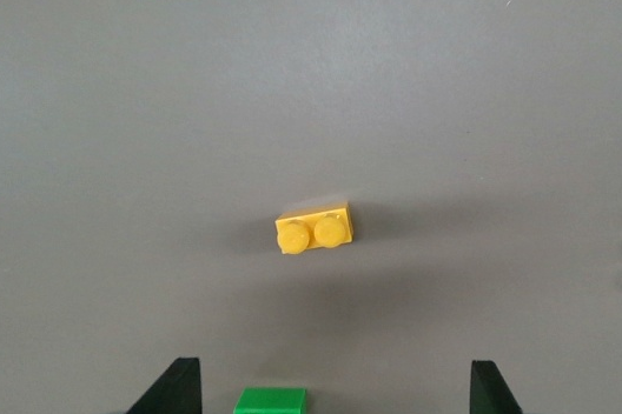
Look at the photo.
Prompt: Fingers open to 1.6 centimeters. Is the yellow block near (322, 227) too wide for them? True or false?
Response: True.

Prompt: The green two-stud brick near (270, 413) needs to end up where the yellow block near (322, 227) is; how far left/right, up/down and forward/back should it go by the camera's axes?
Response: 5.3 centimeters to the right, 17.9 centimeters up, 4.1 centimeters back.

